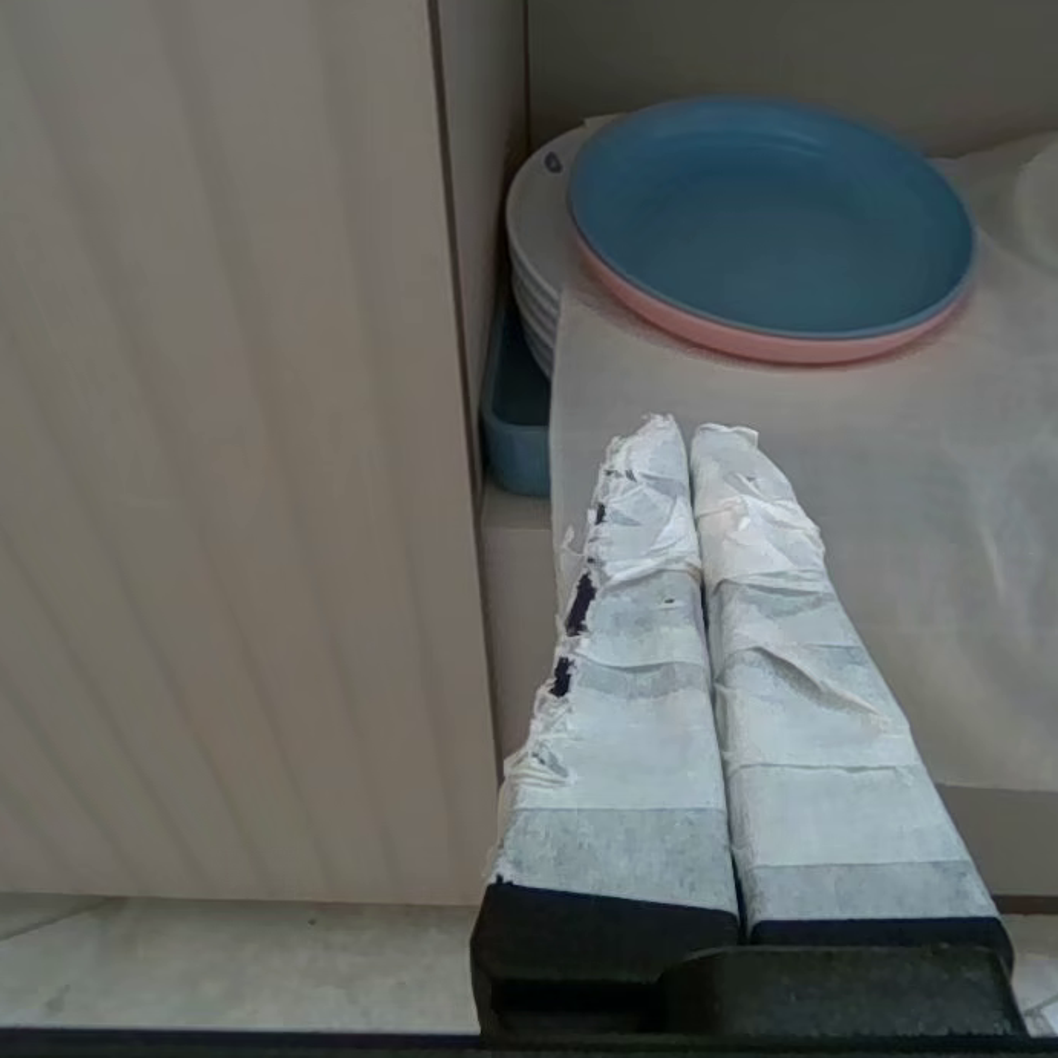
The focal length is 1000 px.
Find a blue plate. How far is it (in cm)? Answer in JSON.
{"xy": [766, 225], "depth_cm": 58.8}
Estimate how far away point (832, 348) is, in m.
0.500
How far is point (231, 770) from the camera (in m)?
0.716
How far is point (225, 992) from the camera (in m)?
0.806
